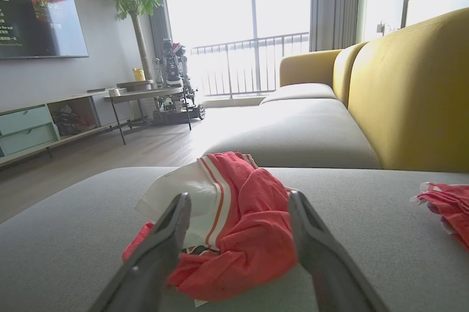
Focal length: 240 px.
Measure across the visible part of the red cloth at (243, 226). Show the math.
Actual span ≈ 15.3 cm
Opposite edges: (225, 298), (258, 168)
Span in pixels = √((258 - 225)² + (298 - 168)²) = 134 px
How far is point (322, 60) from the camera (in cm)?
261.3
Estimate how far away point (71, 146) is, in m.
2.63
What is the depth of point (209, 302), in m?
0.26
